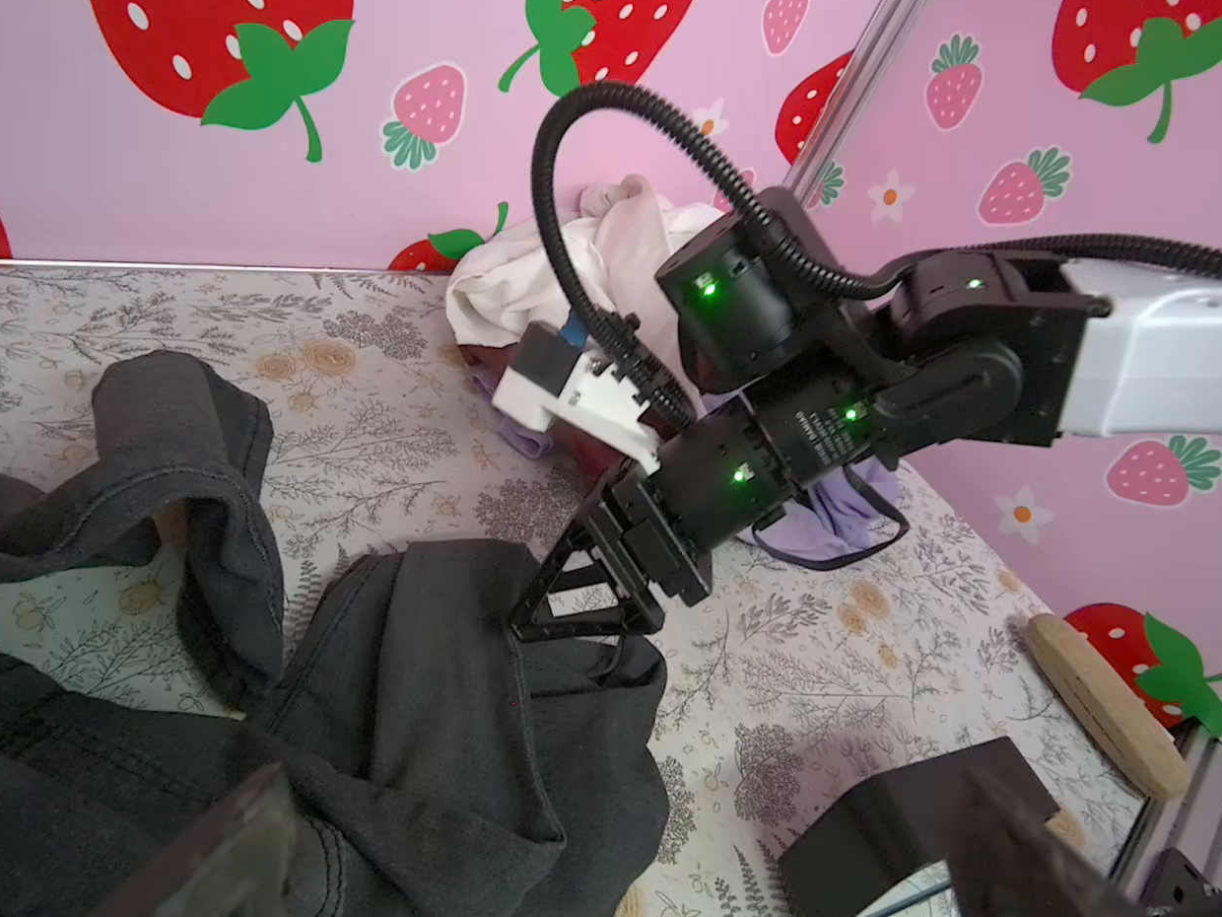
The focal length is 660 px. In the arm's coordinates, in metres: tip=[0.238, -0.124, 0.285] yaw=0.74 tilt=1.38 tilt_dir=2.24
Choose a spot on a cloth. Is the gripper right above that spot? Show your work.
Cloth: at (13, 727)
Going straight down, the gripper lands: below the picture
Gap right in the picture ≈ -0.178 m
Gap up in the picture ≈ 0.102 m
Picture right, in the arm's axes = (cos(yaw), sin(yaw)) = (cos(0.74), sin(0.74)) = (0.738, 0.674)
Picture up, in the arm's axes = (-sin(yaw), cos(yaw)) = (-0.674, 0.738)
Move = gap right * picture right + gap up * picture up = -0.178 * (0.738, 0.674) + 0.102 * (-0.674, 0.738) = (-0.200, -0.045) m
Target = tip + move = (0.238, -0.124) + (-0.200, -0.045) = (0.038, -0.169) m
Length of the move = sqrt((-0.200)^2 + (-0.045)^2) = 0.205 m
Lined up (within 0.02 m)? 0.205 >= 0.02, so no
